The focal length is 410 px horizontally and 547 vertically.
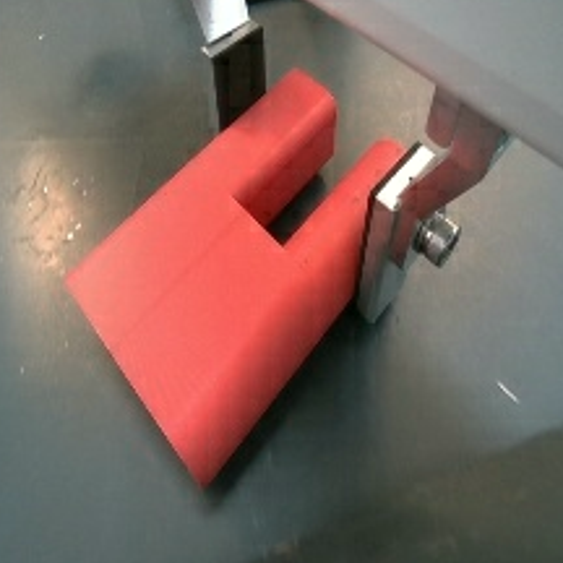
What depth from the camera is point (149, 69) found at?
0.205 m

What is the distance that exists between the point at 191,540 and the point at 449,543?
2.67 inches

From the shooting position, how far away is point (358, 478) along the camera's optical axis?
118 mm

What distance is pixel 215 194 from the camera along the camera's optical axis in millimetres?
136

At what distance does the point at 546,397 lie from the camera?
0.412ft

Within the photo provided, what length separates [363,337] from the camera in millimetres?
137

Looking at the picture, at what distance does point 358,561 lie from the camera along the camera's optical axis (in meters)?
0.092

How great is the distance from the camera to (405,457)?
12.0 cm

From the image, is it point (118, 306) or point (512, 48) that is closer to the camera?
point (512, 48)

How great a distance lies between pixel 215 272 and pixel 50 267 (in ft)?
0.248

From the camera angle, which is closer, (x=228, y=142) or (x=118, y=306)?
(x=118, y=306)

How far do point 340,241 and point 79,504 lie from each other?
9.8cm

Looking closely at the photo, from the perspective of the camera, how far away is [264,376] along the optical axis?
0.377ft

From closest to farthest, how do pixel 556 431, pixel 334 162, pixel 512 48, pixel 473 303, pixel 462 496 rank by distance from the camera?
pixel 512 48 → pixel 462 496 → pixel 556 431 → pixel 473 303 → pixel 334 162

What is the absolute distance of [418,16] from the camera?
70 millimetres

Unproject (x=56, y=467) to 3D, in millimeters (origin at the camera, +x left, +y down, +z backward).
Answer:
(69, 43, -122)

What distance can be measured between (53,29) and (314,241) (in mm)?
190

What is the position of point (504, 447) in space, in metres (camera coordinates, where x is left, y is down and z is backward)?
(-0.067, 0.037, -0.120)

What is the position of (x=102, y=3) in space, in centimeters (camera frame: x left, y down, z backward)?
(10.1, -11.8, -23.2)

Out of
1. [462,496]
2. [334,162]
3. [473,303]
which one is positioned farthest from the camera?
[334,162]

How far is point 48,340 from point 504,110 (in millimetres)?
144

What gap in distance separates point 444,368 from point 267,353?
0.060 metres

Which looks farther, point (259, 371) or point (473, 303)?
point (473, 303)
